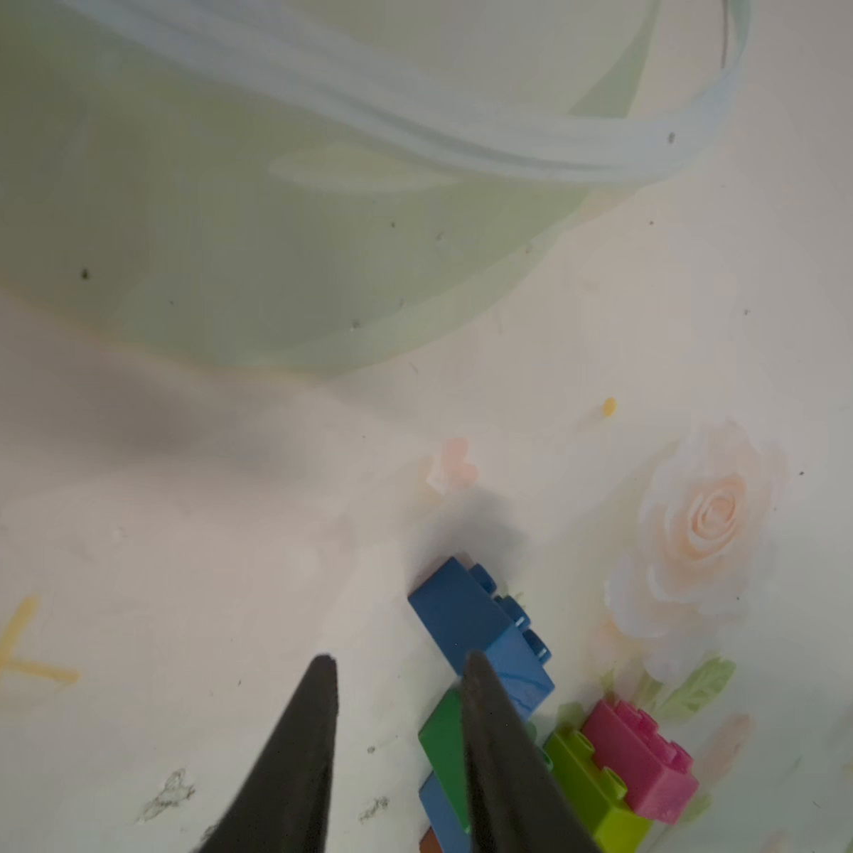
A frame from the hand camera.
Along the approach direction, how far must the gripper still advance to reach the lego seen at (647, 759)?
Close to 4.5 centimeters.

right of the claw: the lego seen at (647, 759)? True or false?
True

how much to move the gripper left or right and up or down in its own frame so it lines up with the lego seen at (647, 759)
Go 9.3 centimeters to the right and 10.5 centimeters down.

